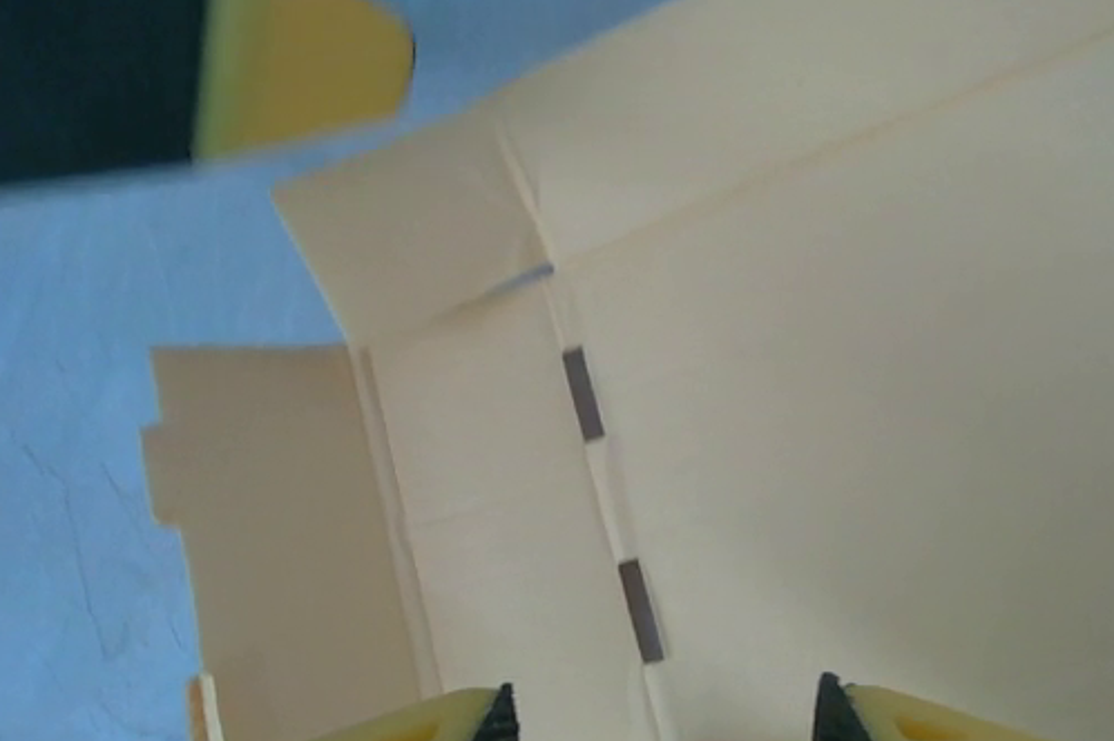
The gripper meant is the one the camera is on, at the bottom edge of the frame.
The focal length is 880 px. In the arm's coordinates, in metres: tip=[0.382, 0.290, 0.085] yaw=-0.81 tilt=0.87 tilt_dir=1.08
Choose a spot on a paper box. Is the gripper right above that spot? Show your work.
Paper box: at (889, 320)
Where the gripper would land: (813, 726)
Error right in the picture ≈ 0.021 m
Error up in the picture ≈ 0.076 m
Picture right, in the arm's axes = (cos(yaw), sin(yaw)) = (cos(-0.81), sin(-0.81)) = (0.689, -0.724)
Picture up, in the arm's axes = (-sin(yaw), cos(yaw)) = (0.724, 0.689)
Move = error right · picture right + error up · picture up = 0.021 · (0.689, -0.724) + 0.076 · (0.724, 0.689) = (0.069, 0.037) m
New position = tip + move = (0.382, 0.290) + (0.069, 0.037) = (0.451, 0.327) m
Distance to move = √(0.069² + 0.037²) = 0.078 m
Lined up (within 0.02 m)? 0.078 ≥ 0.02, so no
